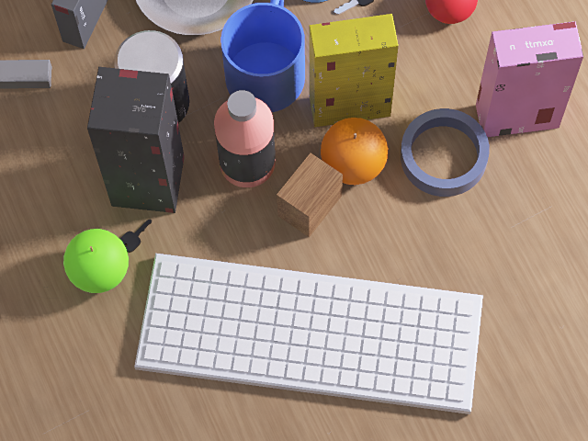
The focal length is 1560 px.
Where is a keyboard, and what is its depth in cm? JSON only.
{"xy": [310, 333], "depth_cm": 165.8}
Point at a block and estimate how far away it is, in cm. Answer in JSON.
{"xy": [310, 195], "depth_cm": 166.9}
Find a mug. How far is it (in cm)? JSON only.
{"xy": [265, 51], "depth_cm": 179.9}
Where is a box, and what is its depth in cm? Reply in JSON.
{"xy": [528, 78], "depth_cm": 163.3}
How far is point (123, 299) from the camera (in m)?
1.692
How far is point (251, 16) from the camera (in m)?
1.743
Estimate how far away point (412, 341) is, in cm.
165.3
